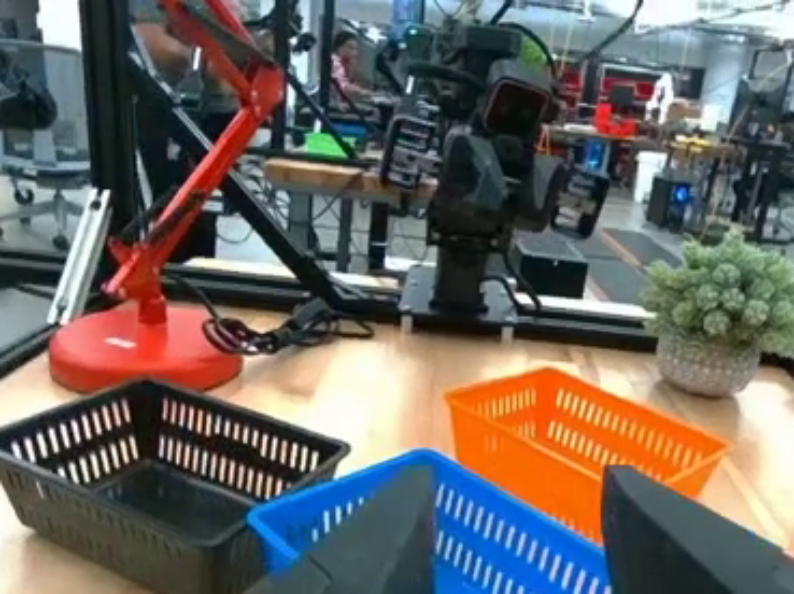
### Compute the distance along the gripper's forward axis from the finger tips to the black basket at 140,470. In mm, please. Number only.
300

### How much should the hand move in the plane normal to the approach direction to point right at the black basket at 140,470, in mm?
213 left, 149 down

